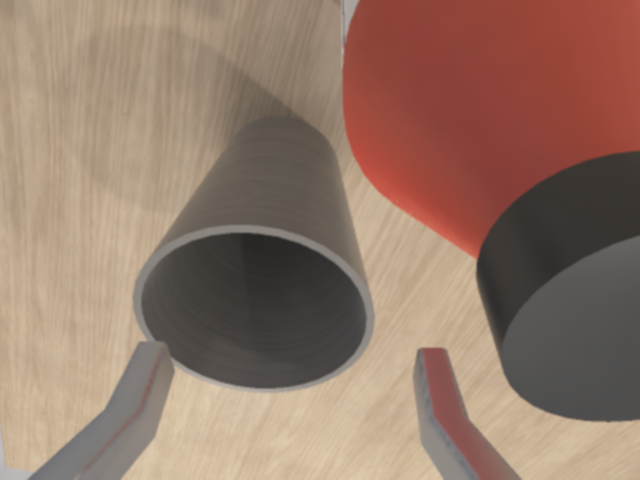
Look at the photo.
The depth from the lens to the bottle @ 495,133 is 6.7 centimeters.
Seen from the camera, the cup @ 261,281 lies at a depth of 25.3 centimeters.
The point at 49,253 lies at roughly 31.5 centimeters from the camera.
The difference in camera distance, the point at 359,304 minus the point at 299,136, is -3.5 centimeters.
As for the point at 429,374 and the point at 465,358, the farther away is the point at 465,358.
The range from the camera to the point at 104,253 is 31.4 centimeters.
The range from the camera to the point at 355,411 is 41.1 centimeters.
